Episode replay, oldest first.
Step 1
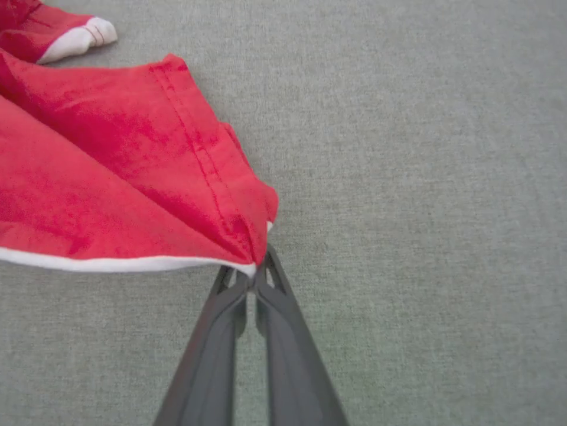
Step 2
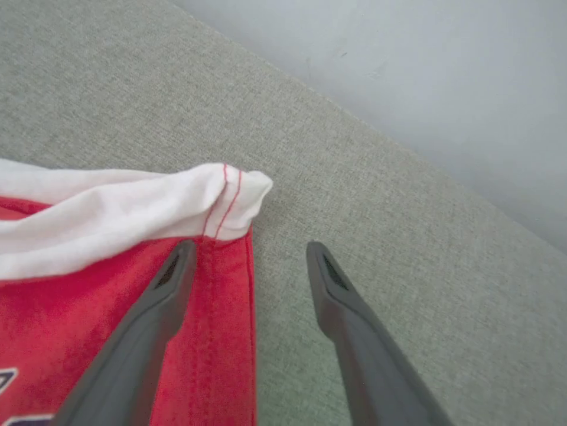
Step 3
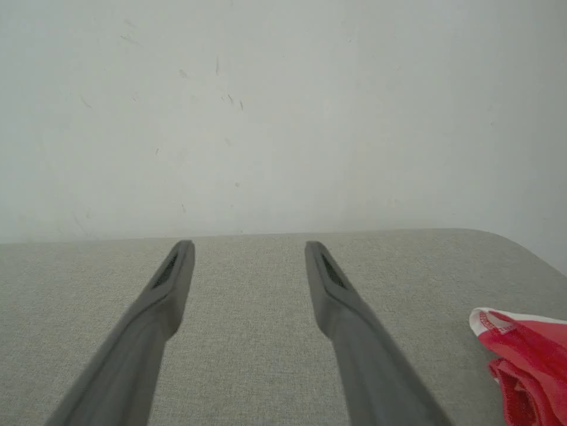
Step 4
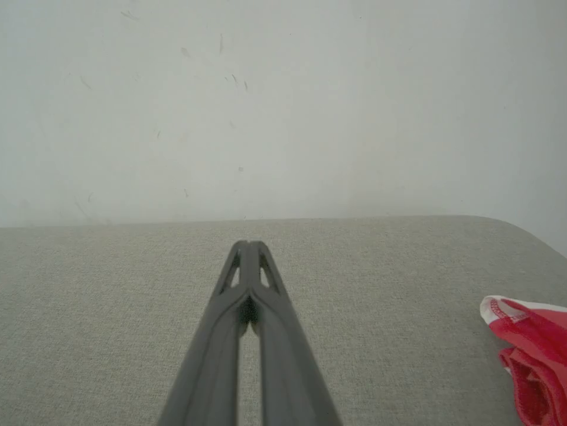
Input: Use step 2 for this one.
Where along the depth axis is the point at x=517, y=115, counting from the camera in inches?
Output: 10.3
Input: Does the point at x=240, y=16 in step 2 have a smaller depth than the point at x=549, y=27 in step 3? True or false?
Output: True
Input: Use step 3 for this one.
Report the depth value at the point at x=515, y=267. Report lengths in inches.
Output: 15.2
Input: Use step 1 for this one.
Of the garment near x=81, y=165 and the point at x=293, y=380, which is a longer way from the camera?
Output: garment near x=81, y=165
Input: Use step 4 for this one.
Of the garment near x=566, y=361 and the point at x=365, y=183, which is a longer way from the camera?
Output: point at x=365, y=183
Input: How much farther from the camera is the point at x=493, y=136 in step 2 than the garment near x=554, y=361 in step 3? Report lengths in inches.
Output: 2.9
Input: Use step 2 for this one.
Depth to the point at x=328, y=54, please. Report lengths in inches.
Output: 11.3
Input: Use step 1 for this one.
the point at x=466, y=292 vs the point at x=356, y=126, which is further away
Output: point at x=356, y=126
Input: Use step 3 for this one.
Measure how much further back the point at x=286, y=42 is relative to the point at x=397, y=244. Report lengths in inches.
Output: 3.2
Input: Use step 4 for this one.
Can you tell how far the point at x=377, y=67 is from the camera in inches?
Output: 21.3
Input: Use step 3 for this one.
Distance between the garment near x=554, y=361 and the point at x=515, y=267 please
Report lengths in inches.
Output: 8.1
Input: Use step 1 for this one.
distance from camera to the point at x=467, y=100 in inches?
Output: 7.4
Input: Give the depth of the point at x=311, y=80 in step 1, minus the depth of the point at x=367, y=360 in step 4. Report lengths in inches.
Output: -1.8
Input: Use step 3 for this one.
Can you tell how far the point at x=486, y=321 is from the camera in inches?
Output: 10.3
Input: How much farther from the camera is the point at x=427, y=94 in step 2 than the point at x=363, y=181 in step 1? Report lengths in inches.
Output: 4.8
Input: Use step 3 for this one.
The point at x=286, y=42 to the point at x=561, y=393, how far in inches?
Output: 22.2
